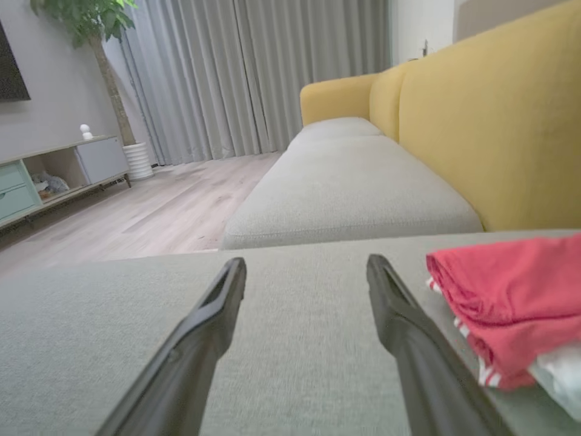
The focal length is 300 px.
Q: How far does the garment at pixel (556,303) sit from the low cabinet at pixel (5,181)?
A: Around 256.5 cm.
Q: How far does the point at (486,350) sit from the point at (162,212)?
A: Around 211.1 cm.
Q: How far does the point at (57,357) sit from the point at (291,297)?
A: Around 23.7 cm.
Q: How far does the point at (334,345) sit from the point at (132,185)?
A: Around 322.8 cm.
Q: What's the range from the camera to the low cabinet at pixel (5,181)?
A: Around 185.5 cm.
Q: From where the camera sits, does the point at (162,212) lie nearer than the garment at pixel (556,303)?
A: No.
